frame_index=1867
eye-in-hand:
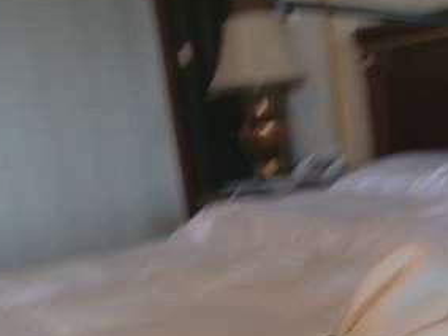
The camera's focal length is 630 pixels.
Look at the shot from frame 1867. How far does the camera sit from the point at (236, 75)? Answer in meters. Approximately 2.73 meters.
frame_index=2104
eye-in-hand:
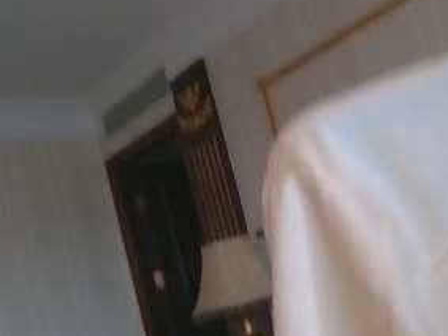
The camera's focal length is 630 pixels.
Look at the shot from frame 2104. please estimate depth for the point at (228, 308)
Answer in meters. I'd estimate 2.64 meters.
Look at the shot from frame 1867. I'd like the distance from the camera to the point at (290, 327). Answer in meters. Roughly 0.94 meters from the viewpoint.
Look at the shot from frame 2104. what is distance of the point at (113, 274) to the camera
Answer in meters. About 3.91 meters from the camera.
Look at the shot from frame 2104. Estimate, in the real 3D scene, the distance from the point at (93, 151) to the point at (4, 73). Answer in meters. 0.80 meters
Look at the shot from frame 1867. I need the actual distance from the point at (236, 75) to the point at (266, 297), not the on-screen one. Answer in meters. Looks like 1.73 meters.
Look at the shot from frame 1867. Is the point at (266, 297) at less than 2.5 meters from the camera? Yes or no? Yes.
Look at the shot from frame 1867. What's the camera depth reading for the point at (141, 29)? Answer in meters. 3.98 meters.
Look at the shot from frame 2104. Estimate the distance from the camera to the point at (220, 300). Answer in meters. 2.66 meters.
